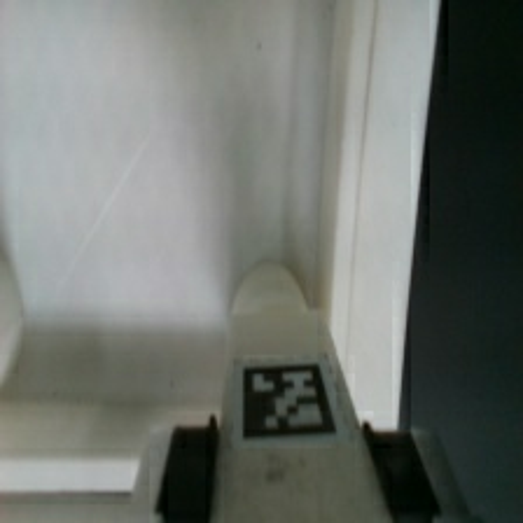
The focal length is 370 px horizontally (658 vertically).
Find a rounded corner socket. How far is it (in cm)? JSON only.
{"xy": [281, 293], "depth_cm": 12.7}
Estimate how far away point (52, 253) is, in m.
0.14
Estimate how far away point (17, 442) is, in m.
0.12
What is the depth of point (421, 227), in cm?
15.6
